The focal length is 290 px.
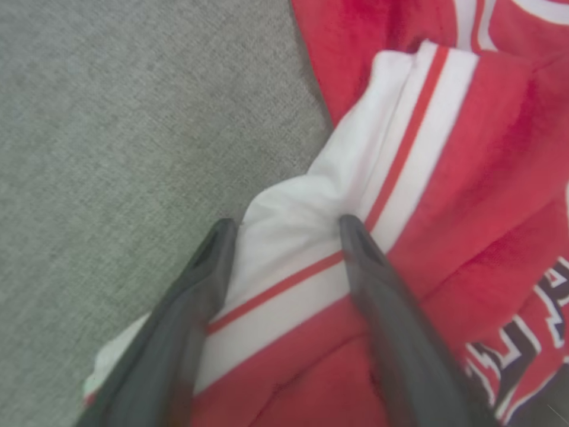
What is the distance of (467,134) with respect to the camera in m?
0.08

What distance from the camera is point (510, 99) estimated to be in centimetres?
7.9

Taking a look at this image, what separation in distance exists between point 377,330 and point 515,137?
0.226 feet

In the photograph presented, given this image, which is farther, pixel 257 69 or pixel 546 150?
pixel 257 69

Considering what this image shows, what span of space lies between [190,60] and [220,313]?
0.08m

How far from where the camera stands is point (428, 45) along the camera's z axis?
0.08 m

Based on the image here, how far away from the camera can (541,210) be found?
0.250ft

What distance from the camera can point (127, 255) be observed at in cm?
10.3

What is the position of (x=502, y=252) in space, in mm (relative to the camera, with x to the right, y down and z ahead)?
(63, 11, 79)

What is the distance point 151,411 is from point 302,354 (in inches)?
1.57

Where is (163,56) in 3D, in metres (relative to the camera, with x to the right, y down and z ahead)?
(-0.042, -0.054, 0.099)

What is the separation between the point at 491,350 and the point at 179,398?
0.290 feet

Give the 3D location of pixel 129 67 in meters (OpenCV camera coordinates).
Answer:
(-0.053, -0.050, 0.098)

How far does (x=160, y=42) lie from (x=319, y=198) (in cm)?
7.6

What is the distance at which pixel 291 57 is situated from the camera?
10.2 centimetres

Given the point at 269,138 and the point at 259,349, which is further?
the point at 269,138

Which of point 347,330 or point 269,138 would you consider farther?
point 269,138

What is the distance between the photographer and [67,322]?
0.10 meters

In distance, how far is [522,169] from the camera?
0.08m

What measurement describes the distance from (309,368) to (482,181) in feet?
0.24

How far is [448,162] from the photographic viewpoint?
0.273ft
